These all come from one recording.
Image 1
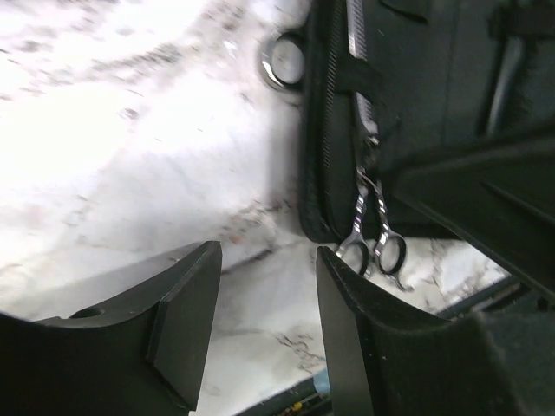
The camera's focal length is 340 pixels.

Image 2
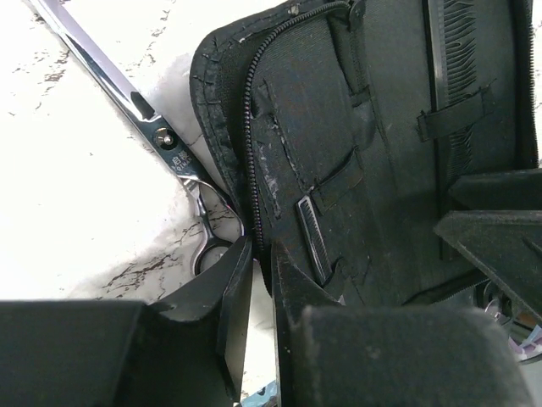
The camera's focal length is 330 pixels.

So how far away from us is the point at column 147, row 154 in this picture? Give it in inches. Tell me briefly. Somewhere near 5.4 inches.
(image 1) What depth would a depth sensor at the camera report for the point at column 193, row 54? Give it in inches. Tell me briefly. 5.5 inches, roughly.
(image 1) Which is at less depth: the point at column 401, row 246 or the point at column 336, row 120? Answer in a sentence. I'd say the point at column 336, row 120.
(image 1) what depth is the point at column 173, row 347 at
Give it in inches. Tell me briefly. 3.4 inches.
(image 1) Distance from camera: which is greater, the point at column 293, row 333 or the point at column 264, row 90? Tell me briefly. The point at column 293, row 333.
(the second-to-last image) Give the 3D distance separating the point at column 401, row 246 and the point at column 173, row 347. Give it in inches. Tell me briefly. Roughly 6.2 inches.
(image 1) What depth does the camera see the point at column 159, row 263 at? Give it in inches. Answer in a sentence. I'd say 5.6 inches.
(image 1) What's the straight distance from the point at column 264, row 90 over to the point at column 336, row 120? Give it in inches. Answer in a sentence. The distance is about 1.4 inches.
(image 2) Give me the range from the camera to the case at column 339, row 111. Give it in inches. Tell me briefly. About 6.7 inches from the camera.
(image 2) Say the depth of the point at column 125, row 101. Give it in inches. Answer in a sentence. The point at column 125, row 101 sits about 5.0 inches away.
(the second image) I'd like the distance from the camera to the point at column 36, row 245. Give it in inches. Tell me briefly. Somewhere near 4.8 inches.
